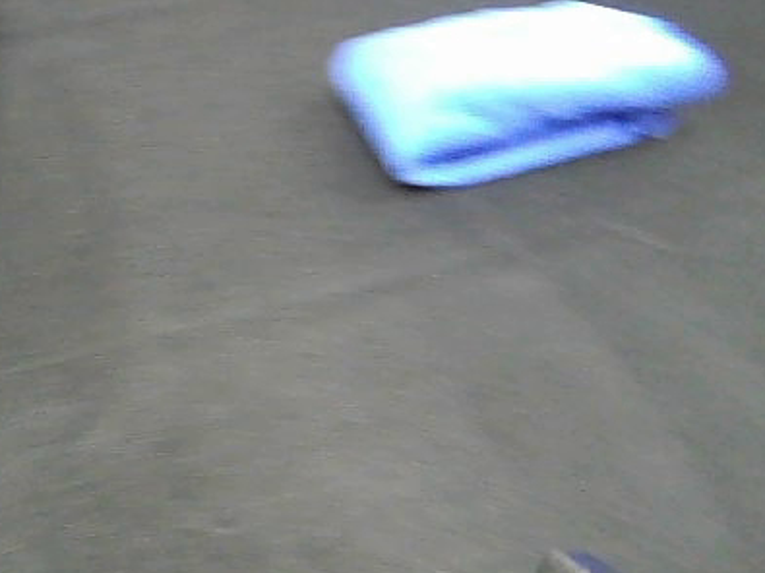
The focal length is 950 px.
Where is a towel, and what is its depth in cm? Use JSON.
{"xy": [479, 95], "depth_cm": 51.7}
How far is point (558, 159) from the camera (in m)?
0.551
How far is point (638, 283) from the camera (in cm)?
49.2
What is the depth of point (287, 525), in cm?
40.4
